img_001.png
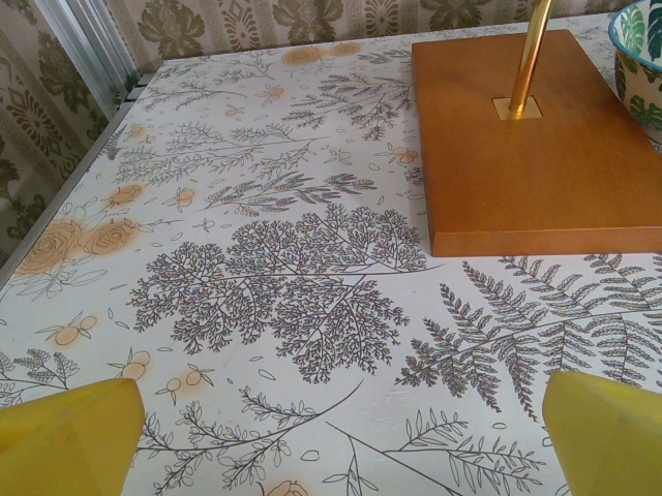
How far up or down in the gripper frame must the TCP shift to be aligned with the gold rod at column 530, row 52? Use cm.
7.3 centimetres up
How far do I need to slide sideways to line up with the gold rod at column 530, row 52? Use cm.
10.6 centimetres to the right
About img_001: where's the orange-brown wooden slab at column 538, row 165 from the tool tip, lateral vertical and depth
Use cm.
10.7 centimetres to the right, 1.8 centimetres up and 14.3 centimetres forward
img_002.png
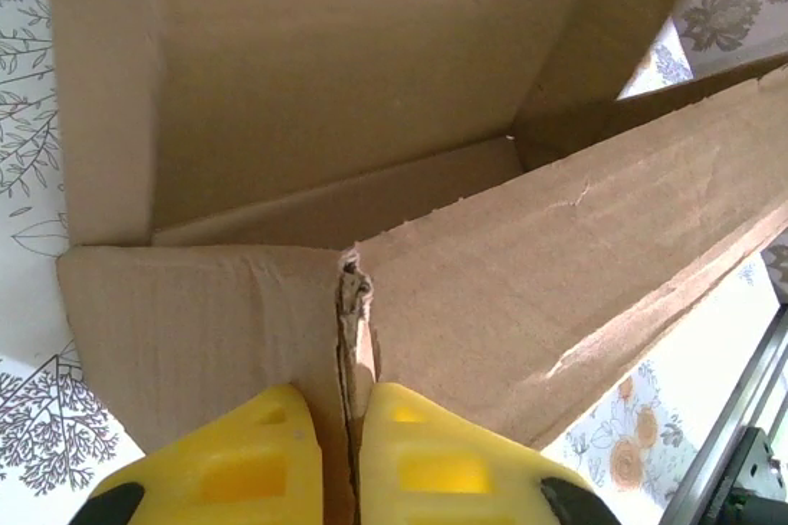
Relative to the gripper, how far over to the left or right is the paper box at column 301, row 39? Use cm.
1.4 centimetres to the left
